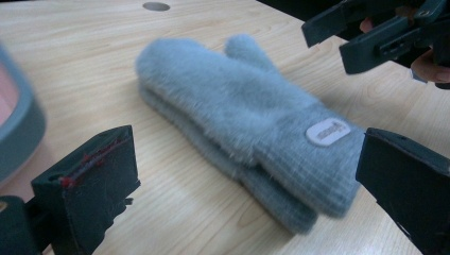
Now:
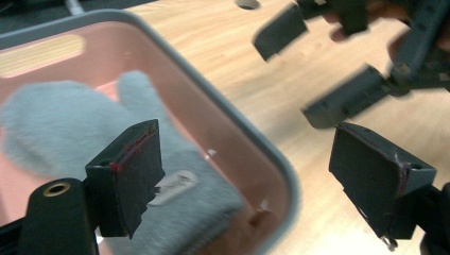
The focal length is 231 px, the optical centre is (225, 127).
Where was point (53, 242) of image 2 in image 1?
on the gripper
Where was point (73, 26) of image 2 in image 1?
out of view
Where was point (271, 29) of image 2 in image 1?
moved
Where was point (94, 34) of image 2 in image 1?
out of view
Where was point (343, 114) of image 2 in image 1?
moved
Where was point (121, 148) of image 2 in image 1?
on the gripper
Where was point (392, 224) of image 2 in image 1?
on the gripper
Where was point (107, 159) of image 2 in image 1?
on the gripper
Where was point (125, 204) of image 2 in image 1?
on the gripper
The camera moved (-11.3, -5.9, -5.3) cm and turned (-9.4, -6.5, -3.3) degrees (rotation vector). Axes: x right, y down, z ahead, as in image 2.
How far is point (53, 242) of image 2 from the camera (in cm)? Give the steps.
Match in image 1: it moves with the camera, so can't triangulate
Depth by eye ≈ 4.6 cm
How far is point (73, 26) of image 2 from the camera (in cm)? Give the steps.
Match in image 1: out of view, so can't triangulate
Depth by eye ≈ 22.8 cm
